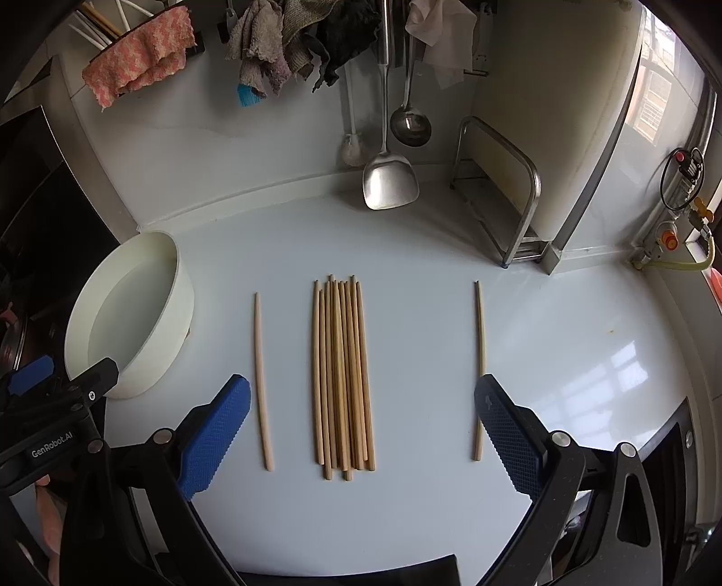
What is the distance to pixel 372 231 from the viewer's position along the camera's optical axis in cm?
42.7

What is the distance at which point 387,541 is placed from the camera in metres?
0.20

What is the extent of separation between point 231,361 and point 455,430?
27.9cm

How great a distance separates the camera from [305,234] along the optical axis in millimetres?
432

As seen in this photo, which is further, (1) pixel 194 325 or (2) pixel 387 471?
(1) pixel 194 325

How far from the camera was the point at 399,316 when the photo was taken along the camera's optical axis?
344mm

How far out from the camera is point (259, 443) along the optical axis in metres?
0.26

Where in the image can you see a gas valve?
(702, 210)

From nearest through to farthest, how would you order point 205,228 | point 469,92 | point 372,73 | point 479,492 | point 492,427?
point 492,427 < point 479,492 < point 372,73 < point 469,92 < point 205,228

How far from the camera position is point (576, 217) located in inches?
11.48

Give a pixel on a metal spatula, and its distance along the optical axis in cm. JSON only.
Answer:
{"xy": [388, 180], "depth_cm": 40.6}

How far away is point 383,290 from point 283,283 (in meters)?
0.14

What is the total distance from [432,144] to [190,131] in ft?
1.41

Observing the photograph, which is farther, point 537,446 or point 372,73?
point 372,73

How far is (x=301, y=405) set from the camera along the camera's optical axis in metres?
0.29

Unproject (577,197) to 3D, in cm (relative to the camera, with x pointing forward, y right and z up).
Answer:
(24.4, 26.2, 13.2)

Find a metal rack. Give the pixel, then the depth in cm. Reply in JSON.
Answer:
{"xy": [534, 185], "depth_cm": 25.9}

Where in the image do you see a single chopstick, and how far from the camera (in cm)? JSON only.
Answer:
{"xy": [261, 383], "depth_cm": 30.0}

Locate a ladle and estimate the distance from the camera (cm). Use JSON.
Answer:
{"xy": [410, 124], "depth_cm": 34.7}

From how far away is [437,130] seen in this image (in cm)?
41.3

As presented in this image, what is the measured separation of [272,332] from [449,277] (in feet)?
0.81

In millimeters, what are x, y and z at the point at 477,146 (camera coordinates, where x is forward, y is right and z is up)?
(399, 200, 278)
